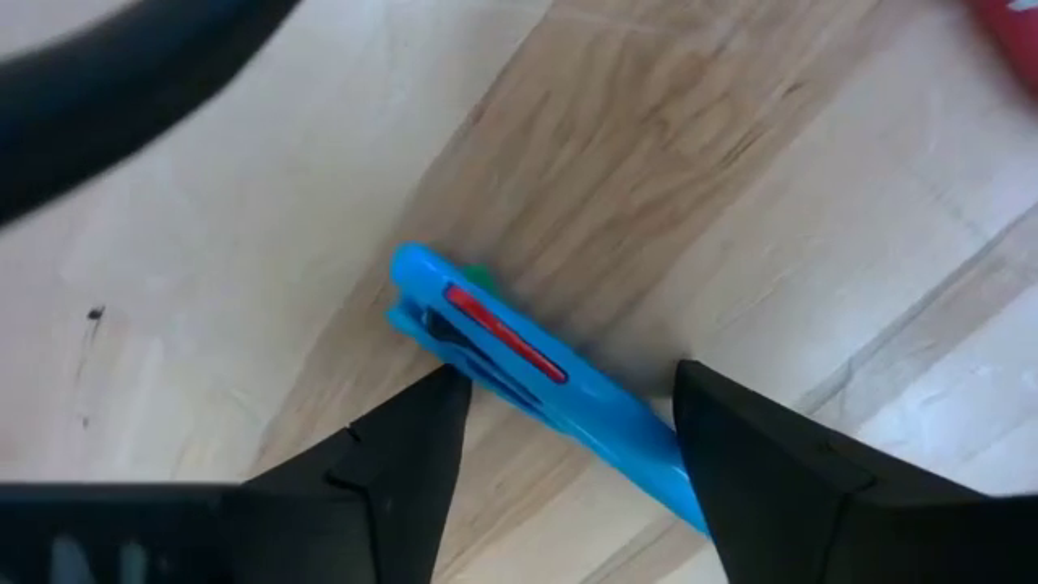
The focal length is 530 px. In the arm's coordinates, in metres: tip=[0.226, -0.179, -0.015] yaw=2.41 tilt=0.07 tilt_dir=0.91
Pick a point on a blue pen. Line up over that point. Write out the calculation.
Blue pen: pixel (534, 382)
Spot straight below the gripper: (570, 388)
Gap right in the picture: about -0.008 m
Gap up in the picture: about 0.009 m
Picture right, in the arm's axes = (cos(yaw), sin(yaw)) = (cos(2.41), sin(2.41)) = (-0.744, 0.668)
Picture up, in the arm's axes = (-sin(yaw), cos(yaw)) = (-0.668, -0.744)
Move = gap right * picture right + gap up * picture up = -0.008 * (-0.744, 0.668) + 0.009 * (-0.668, -0.744) = (0.000, -0.012) m
Target = tip + move = (0.226, -0.179) + (0.000, -0.012) = (0.226, -0.191) m
Distance to move = sqrt(0.000^2 + (-0.012)^2) = 0.012 m
Lined up before the move (within 0.02 m)? 0.012 < 0.02, so yes
